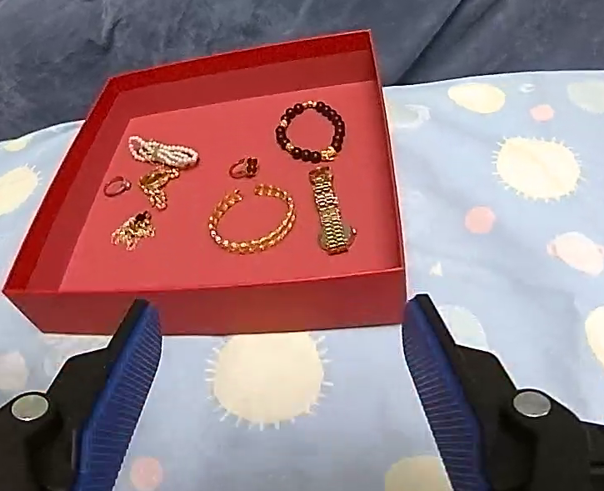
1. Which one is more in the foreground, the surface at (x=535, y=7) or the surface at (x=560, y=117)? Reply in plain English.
The surface at (x=560, y=117), I think.
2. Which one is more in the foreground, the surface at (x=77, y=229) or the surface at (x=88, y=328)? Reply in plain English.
The surface at (x=88, y=328), I think.
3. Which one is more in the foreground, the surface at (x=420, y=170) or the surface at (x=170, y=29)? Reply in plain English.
The surface at (x=420, y=170), I think.
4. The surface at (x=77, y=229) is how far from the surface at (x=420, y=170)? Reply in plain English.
approx 10.2 inches
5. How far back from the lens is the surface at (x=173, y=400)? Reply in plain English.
Estimated at 10.7 inches.
